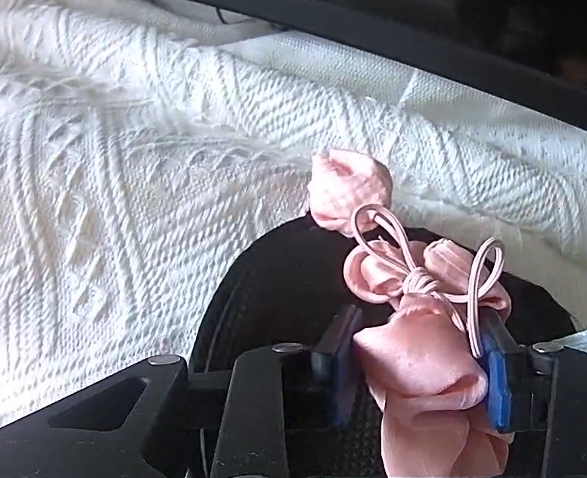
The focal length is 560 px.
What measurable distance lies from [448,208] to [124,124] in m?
0.139

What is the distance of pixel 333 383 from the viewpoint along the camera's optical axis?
4.06 inches

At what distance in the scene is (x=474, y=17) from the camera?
0.716 feet

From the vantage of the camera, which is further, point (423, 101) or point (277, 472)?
point (423, 101)

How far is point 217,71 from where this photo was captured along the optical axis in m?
0.243

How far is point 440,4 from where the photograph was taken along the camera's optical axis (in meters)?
0.222

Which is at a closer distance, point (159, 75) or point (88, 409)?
point (88, 409)

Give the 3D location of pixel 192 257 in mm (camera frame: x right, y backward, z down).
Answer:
(-37, -202, 7)

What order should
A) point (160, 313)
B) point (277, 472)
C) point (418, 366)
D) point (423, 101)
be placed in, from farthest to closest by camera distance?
point (423, 101), point (160, 313), point (418, 366), point (277, 472)

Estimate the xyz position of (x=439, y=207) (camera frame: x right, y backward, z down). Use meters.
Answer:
(0.060, -0.224, -0.013)

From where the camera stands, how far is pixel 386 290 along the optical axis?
0.434 feet

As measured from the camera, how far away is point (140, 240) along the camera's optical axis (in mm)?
201

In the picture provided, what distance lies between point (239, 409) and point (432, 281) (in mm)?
62

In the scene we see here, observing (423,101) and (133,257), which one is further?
(423,101)

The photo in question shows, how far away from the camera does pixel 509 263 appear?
0.715 ft

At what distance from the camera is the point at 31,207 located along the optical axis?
197mm

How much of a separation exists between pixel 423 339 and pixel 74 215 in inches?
5.54

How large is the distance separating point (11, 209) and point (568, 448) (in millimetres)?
199

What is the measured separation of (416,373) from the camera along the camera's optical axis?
0.115 meters

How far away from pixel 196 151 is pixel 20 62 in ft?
0.402

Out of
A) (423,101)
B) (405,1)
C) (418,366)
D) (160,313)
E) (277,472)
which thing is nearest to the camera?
(277,472)

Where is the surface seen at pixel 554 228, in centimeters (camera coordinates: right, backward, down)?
(11.1, -22.3, -0.3)

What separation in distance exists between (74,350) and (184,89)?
0.123 m
